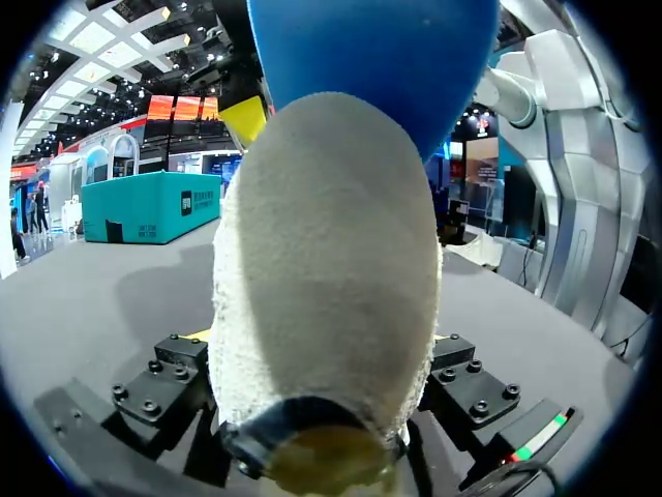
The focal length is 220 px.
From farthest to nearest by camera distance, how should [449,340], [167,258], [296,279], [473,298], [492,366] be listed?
[167,258] > [473,298] > [492,366] > [449,340] > [296,279]

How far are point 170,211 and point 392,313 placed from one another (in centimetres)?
45.3

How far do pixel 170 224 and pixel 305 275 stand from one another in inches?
17.23

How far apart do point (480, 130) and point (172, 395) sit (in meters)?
5.703

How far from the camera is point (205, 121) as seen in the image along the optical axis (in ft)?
14.386

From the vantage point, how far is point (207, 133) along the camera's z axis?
449.4 centimetres

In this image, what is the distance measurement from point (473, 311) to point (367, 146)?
0.231 meters

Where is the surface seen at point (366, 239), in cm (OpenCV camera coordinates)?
(0.9, -0.2, 4.6)

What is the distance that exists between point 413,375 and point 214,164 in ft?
18.743

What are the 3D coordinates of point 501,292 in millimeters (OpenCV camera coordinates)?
(256, 64, 235)

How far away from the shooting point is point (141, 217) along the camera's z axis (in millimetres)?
318

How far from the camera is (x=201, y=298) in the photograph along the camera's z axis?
0.192 metres

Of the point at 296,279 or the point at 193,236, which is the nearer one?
the point at 296,279

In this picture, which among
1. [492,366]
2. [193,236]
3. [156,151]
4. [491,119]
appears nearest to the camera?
[492,366]

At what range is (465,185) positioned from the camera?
4.256 m

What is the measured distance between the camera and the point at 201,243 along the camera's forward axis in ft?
1.220

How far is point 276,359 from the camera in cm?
4.2

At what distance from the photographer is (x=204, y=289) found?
211 mm

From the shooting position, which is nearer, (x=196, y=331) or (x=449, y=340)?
(x=449, y=340)

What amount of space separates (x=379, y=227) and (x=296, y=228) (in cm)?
1.8

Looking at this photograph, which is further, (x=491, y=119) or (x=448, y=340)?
(x=491, y=119)

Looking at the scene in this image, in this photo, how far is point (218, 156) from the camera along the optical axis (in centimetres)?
462.0

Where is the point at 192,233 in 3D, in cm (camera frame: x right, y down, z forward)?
(-30.4, -3.4, 44.4)
